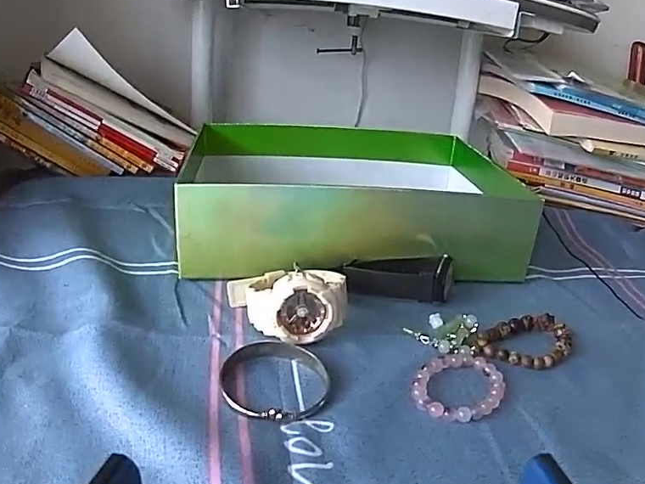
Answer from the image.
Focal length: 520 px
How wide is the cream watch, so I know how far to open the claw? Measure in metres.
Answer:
0.041
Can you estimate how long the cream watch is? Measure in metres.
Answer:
0.059
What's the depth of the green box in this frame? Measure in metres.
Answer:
0.340
